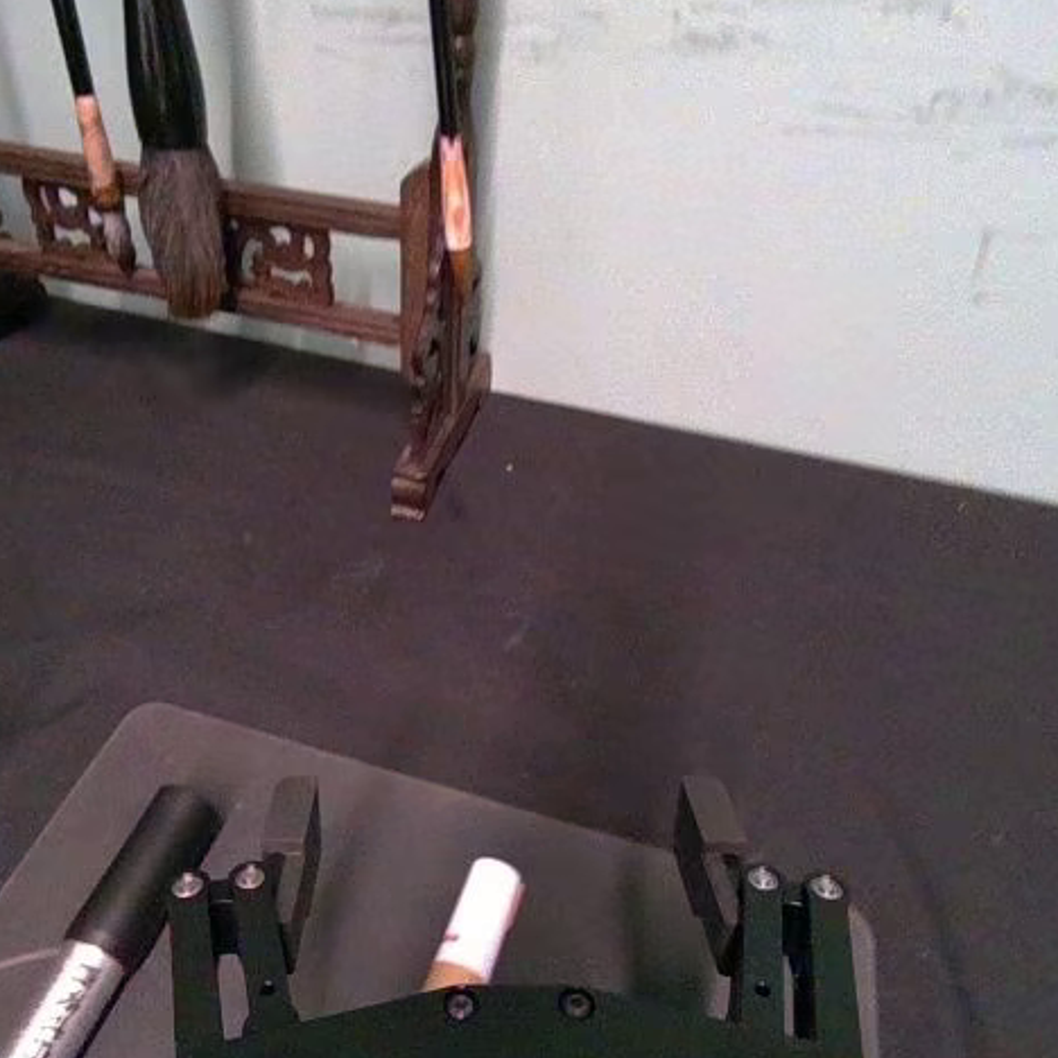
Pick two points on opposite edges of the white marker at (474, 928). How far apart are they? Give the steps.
Physical span ≈ 1.4 cm
Endpoints: (451, 919), (502, 939)
Apparent span = √((502 - 451)² + (939 - 919)²) = 55 px
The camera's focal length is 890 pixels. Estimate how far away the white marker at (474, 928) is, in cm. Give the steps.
Depth = focal length × physical span / apparent span = 890 × 1.4 / 55 = 22.7 cm
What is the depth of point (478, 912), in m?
0.224
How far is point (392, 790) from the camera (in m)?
0.267
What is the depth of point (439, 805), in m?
0.263
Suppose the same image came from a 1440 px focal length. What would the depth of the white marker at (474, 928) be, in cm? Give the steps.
Depth = focal length × physical span / apparent span = 1440 × 1.4 / 55 = 36.7 cm
